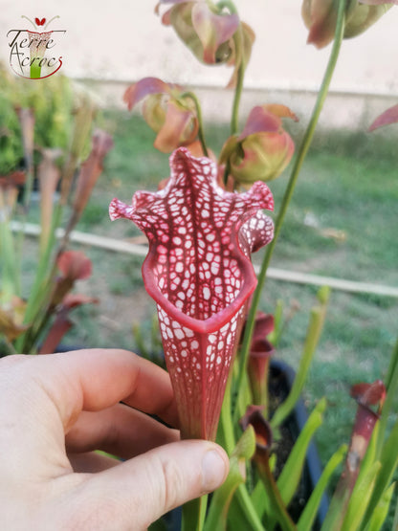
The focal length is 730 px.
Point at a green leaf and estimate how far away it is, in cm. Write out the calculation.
Position in the image: (304, 358)
Endpoints: (274, 428), (328, 288)
Size in pixels = sqrt((328 - 274)^2 + (428 - 288)^2) = 150 px
Real size: about 7.5 cm
Distance = focal length * real size / size in pixels = 730 * 7.5 / 150 = 36.5 cm
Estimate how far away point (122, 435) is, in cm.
33.8
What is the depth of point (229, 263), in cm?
26.6
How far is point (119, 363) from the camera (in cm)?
30.8
